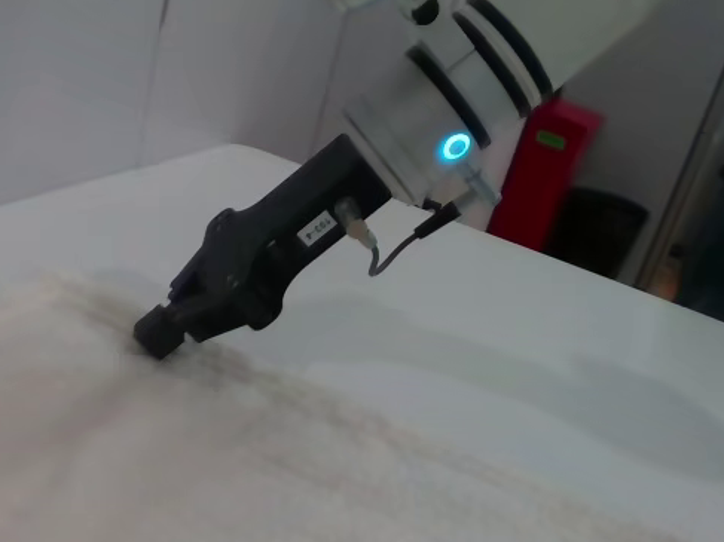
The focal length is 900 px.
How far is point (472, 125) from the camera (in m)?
0.400
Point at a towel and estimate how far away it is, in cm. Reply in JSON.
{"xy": [222, 508], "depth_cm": 37.0}
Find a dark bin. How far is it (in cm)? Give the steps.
Location: (602, 232)
Opposite edges: (557, 214), (634, 246)
Size in the image = sqrt((634 - 557)**2 + (246 - 214)**2) = 83 px
Real size ~ 23.4 cm
Distance from the camera = focal length * real size / size in the image = 900 * 23.4 / 83 = 253.7 cm
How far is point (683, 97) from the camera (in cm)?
251.6
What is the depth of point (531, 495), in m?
0.437
